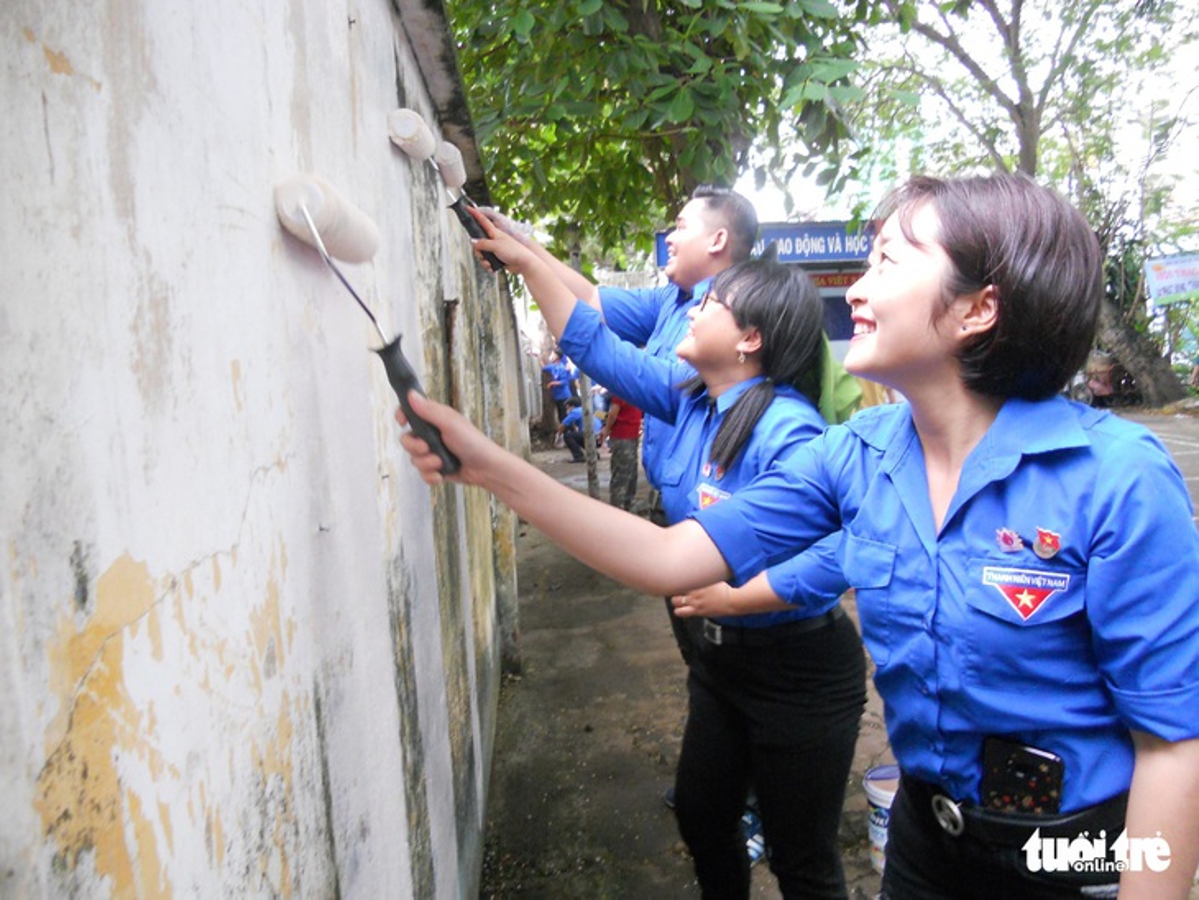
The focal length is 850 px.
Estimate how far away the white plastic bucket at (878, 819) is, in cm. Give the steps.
Endpoints: (893, 763), (874, 871)
Physical size ~ 32.2 cm
Apparent size = sqrt((893 - 874)**2 + (871 - 763)**2) = 110 px
Distance = focal length * physical size / apparent size = 850 * 32.2 / 110 = 248.8 cm
